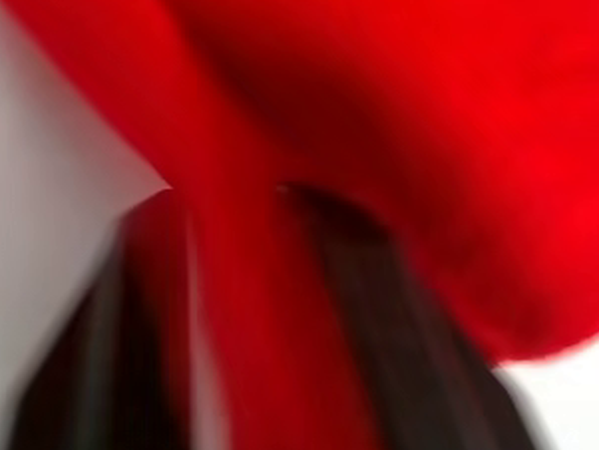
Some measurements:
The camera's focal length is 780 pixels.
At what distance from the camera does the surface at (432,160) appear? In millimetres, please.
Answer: Roughly 99 mm from the viewpoint.
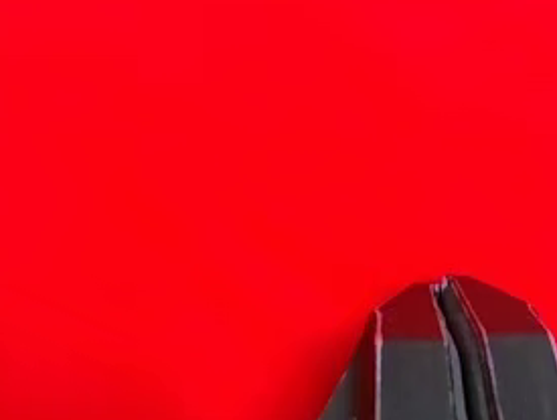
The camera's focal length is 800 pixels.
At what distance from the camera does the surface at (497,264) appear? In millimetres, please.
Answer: Roughly 98 mm from the viewpoint.
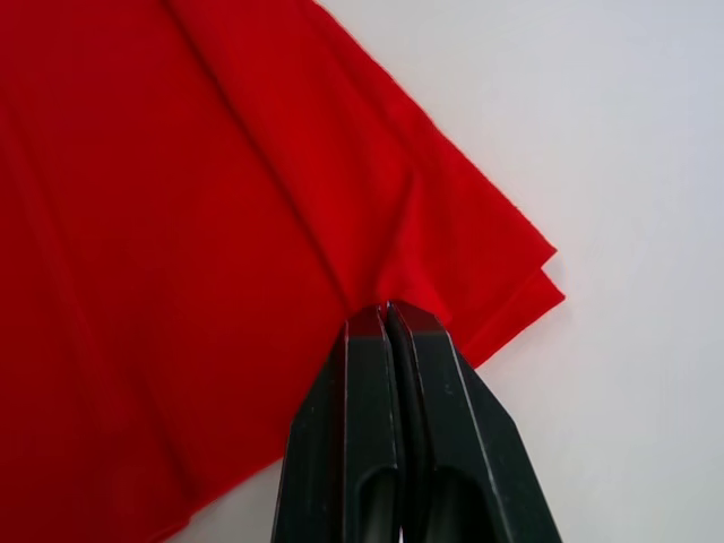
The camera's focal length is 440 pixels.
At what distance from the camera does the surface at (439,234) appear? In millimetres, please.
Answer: Roughly 111 mm from the viewpoint.
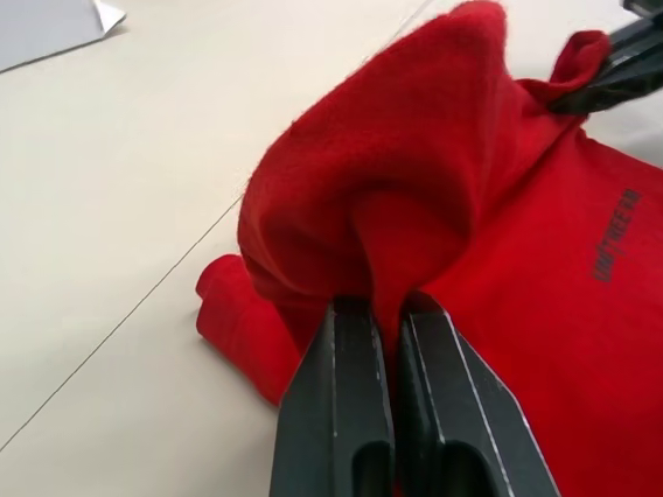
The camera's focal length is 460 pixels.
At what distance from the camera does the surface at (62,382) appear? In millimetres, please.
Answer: Roughly 157 mm from the viewpoint.
